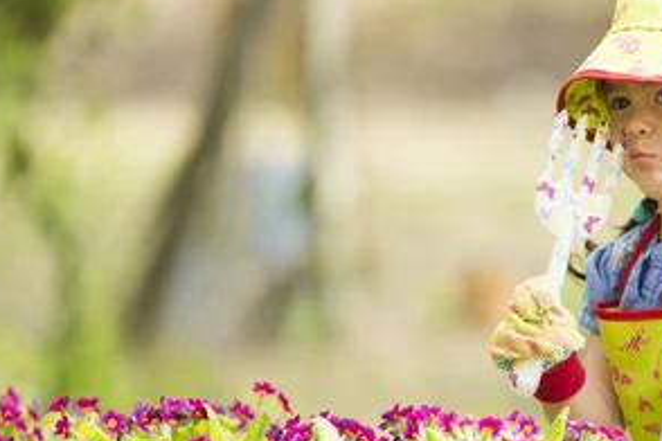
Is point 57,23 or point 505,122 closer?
point 57,23

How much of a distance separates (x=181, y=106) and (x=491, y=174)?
1.50 metres

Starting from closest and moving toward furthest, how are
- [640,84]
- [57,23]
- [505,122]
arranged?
[640,84]
[57,23]
[505,122]

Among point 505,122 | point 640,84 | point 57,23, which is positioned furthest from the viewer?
point 505,122

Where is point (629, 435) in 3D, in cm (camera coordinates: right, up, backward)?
(55, -40, -717)

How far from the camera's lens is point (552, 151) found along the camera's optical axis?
715cm

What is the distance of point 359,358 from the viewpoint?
1667cm

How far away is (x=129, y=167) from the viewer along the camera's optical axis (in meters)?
16.5

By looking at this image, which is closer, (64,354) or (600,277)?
(600,277)

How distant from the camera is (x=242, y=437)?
731 cm

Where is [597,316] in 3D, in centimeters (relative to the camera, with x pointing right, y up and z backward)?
(50, -18, -733)

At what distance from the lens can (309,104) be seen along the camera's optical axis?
1662 cm

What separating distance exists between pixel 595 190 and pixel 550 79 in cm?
1056

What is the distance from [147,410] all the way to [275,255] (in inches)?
358

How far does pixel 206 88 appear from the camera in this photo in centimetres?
1680

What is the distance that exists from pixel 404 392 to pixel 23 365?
227 centimetres

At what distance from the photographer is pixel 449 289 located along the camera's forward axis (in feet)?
55.9

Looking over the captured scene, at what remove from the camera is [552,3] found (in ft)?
57.7

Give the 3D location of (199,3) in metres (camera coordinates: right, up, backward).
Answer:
(-0.57, 0.94, -16.89)

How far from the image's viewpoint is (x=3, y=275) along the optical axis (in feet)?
49.9

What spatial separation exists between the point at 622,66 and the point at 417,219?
10.1 m

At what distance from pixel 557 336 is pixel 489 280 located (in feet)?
34.0

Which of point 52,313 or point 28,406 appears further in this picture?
point 52,313
